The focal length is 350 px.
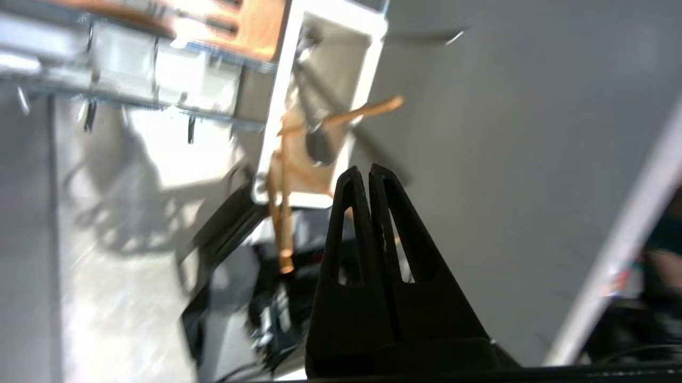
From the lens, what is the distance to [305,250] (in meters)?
0.75

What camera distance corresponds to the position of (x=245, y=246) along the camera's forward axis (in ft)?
2.27

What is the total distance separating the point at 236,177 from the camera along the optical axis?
86.1 cm

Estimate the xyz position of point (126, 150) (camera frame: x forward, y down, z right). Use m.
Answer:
(0.733, -0.100, -0.451)

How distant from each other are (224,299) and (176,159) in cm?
33.5

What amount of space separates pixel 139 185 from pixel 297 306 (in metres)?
0.46

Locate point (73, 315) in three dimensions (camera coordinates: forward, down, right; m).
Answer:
(0.833, 0.289, -0.642)

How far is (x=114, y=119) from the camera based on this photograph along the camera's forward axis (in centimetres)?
70.4

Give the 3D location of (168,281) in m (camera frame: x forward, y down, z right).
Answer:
(0.901, 0.223, -0.445)

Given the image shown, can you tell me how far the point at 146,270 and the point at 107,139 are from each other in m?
0.34

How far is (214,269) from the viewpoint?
68.1 cm

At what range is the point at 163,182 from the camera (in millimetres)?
792

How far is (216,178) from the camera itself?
0.84 metres

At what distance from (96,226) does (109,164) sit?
0.15m

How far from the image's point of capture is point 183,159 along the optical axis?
792 millimetres

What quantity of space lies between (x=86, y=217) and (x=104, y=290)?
0.658ft

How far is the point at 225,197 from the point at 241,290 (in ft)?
0.87

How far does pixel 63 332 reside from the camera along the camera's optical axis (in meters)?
0.84
